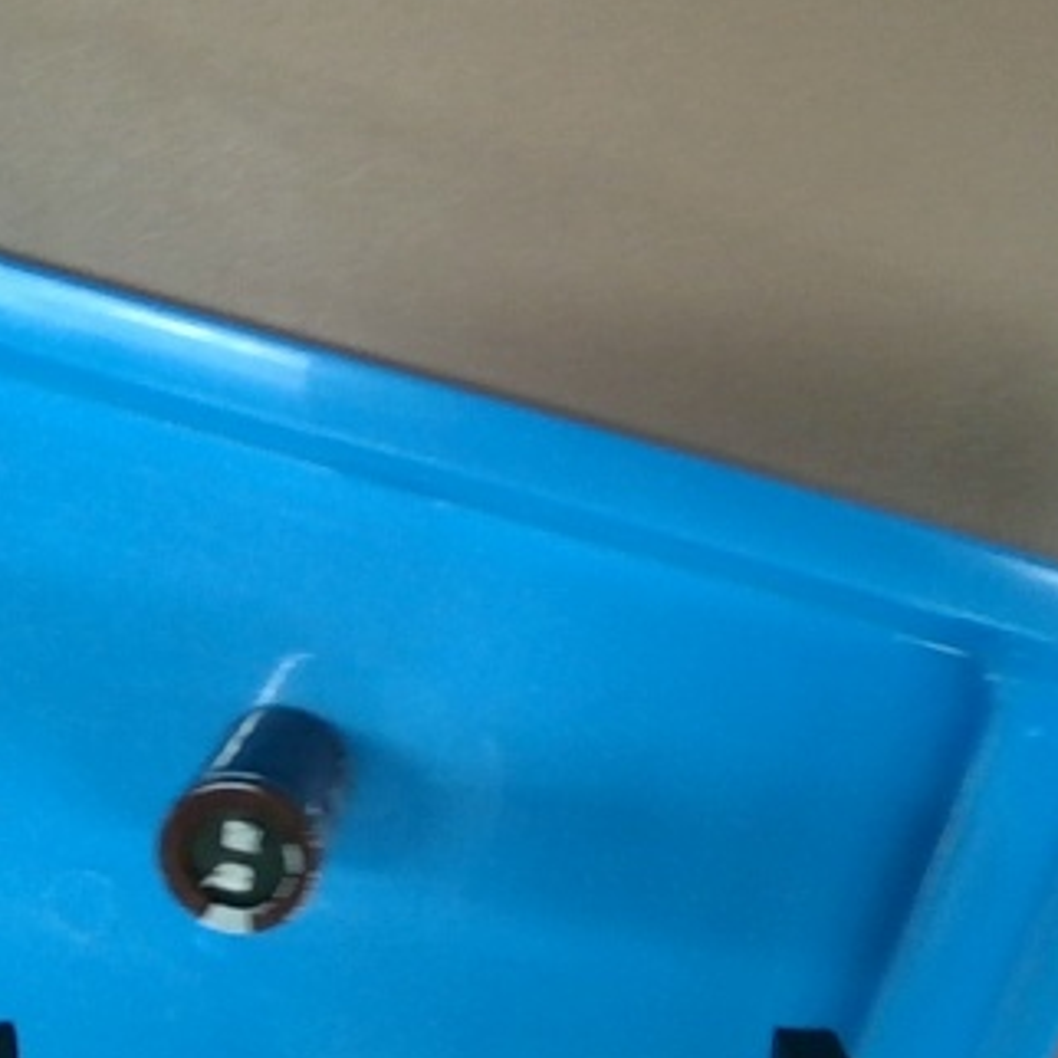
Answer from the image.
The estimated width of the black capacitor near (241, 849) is 26 mm.
